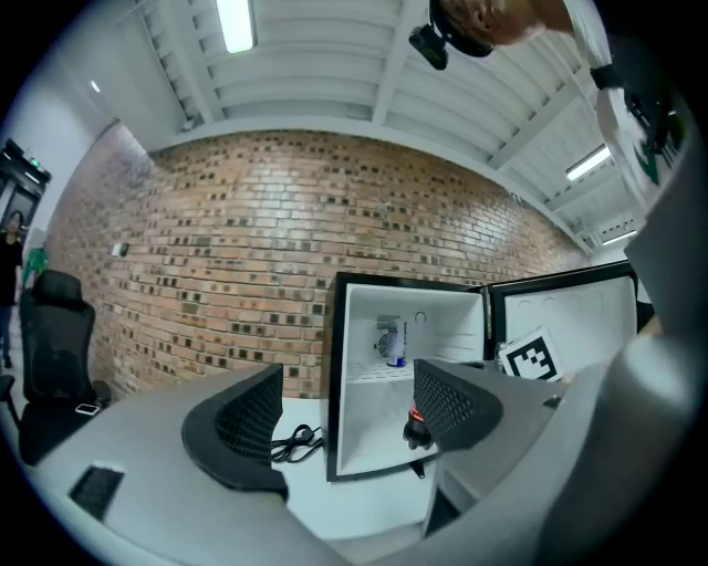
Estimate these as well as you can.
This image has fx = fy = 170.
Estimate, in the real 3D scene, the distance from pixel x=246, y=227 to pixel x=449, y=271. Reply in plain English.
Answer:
The segment joining pixel x=246, y=227 and pixel x=449, y=271 has a length of 122.0 centimetres.
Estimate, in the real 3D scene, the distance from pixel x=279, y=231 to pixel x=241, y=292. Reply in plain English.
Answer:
The segment joining pixel x=279, y=231 and pixel x=241, y=292 has a length of 36.7 centimetres.
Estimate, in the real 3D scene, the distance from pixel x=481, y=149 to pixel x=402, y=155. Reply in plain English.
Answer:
The segment joining pixel x=481, y=149 and pixel x=402, y=155 has a length of 129.2 centimetres.
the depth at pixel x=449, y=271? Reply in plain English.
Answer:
Measured from the camera, pixel x=449, y=271 is 95.5 centimetres away.
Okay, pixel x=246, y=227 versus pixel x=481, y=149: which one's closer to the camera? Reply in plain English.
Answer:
Of the two, pixel x=246, y=227 and pixel x=481, y=149, the one nearest the camera is pixel x=246, y=227.
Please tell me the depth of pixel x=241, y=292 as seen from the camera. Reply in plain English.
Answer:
In this image, the depth of pixel x=241, y=292 is roughly 73.5 centimetres.
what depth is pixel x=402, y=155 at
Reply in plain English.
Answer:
Along the camera's viewing axis, pixel x=402, y=155 is 111.1 centimetres out.
